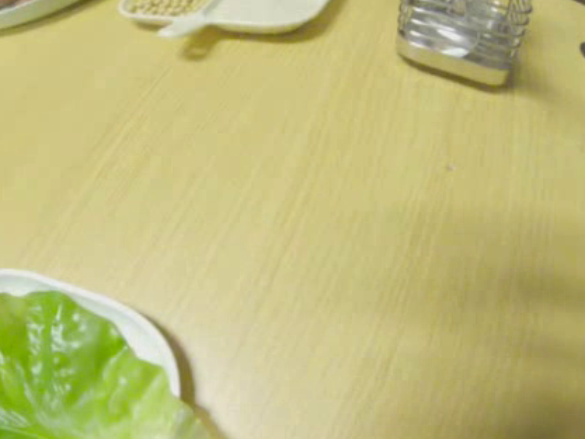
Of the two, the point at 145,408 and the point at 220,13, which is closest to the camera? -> the point at 145,408
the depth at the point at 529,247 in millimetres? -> approximately 213 millimetres
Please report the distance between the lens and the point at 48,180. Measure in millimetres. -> approximately 238 millimetres
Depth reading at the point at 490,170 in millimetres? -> approximately 239 millimetres
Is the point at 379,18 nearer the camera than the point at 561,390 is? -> no
